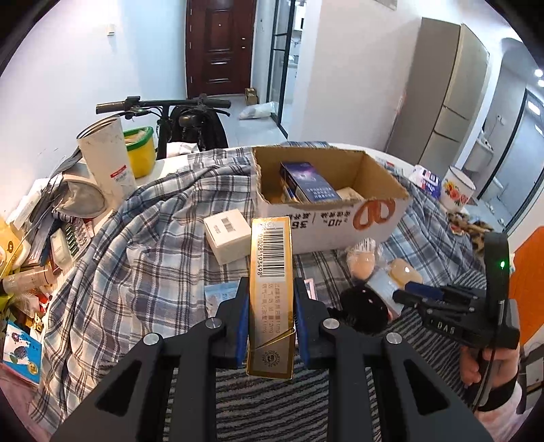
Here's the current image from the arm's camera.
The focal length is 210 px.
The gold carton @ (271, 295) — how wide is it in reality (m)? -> 0.022
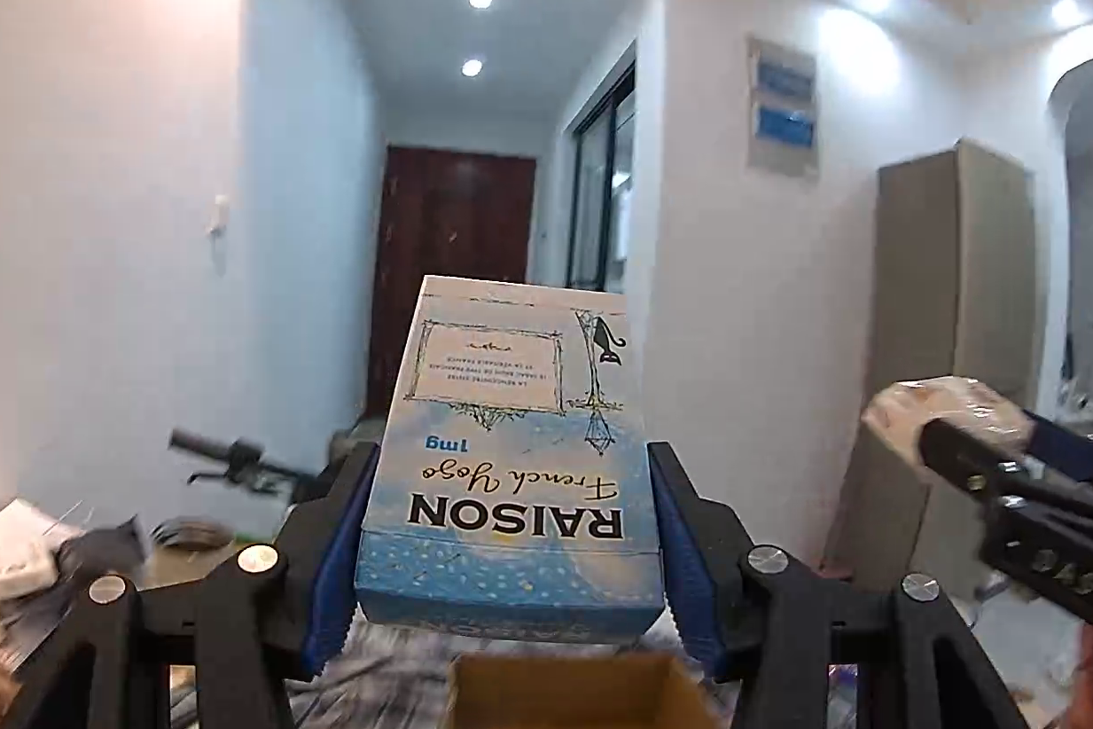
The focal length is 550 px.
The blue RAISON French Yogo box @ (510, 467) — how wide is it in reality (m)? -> 0.052
